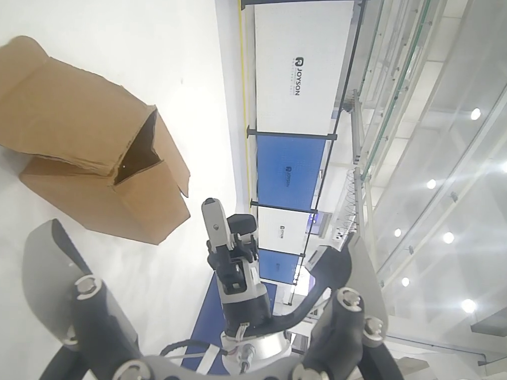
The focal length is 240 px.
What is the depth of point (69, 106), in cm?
14.9
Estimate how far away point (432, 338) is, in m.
5.605
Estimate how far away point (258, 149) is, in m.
3.513
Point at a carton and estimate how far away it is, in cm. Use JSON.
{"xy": [64, 109], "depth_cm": 14.7}
